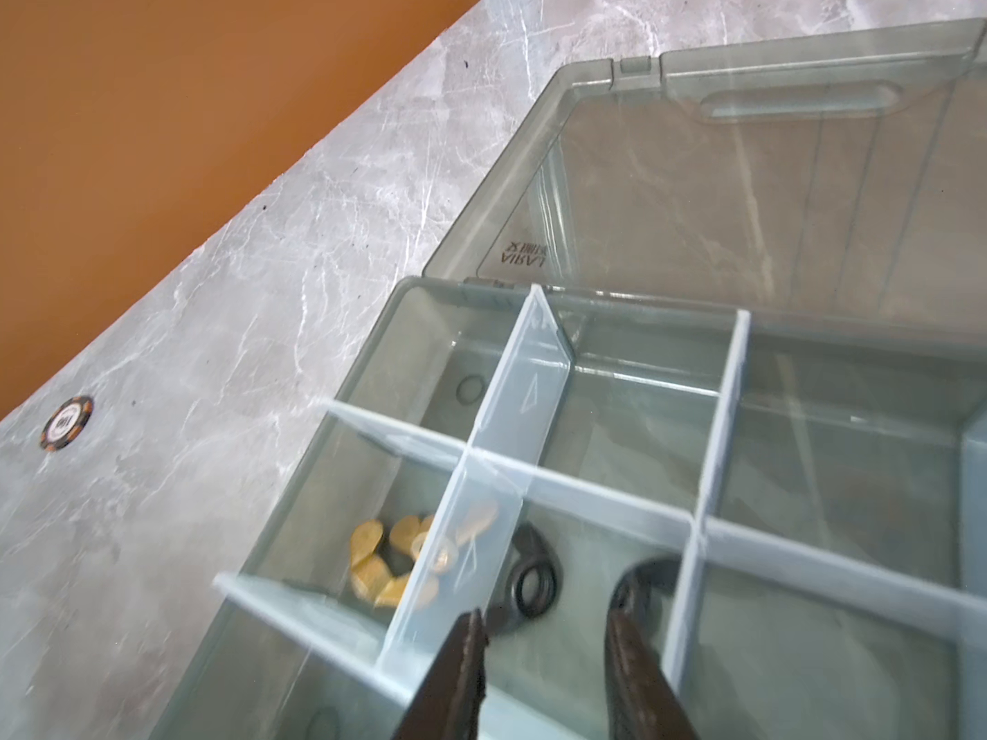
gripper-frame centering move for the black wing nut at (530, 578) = 0.002 metres to the left, 0.055 metres down
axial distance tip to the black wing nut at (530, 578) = 0.060 metres
